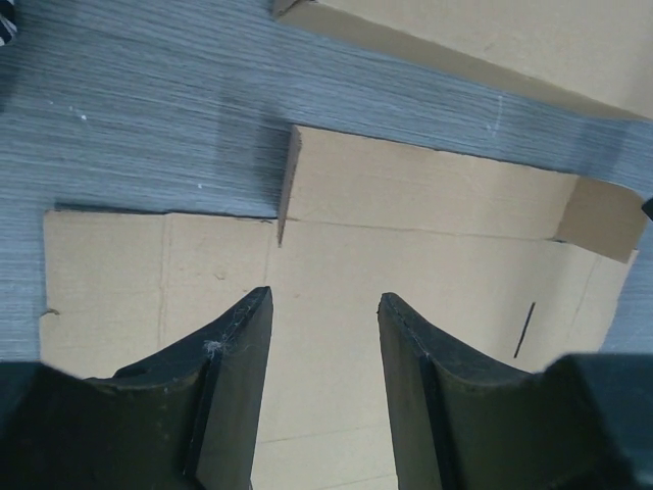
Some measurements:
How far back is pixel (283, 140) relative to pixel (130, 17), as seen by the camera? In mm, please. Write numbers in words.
Forty-six millimetres.
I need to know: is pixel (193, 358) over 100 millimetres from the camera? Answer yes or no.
No.
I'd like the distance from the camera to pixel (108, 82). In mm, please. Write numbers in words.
One hundred ninety-nine millimetres.
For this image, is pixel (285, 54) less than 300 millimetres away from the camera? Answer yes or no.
Yes.
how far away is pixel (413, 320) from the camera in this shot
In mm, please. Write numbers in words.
One hundred ten millimetres.
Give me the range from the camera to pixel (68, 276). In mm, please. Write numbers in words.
Two hundred twenty-two millimetres.
